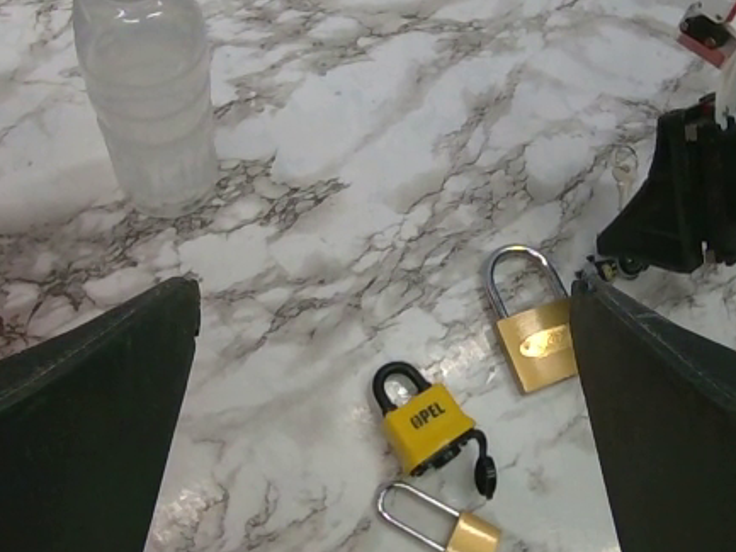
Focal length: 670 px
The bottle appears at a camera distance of 302 mm.
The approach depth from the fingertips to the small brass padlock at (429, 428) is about 68 mm.
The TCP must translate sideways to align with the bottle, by 117 mm left.
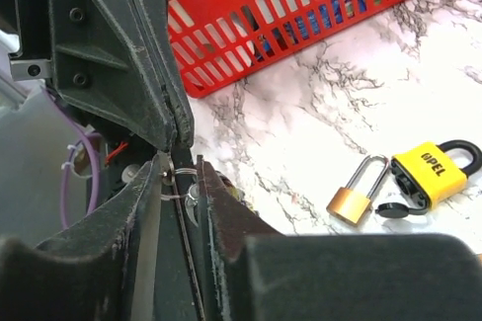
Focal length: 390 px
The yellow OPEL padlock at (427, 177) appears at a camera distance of 306 mm.
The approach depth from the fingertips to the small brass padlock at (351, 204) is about 79 mm.
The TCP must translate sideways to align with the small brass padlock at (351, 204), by 144 mm right.
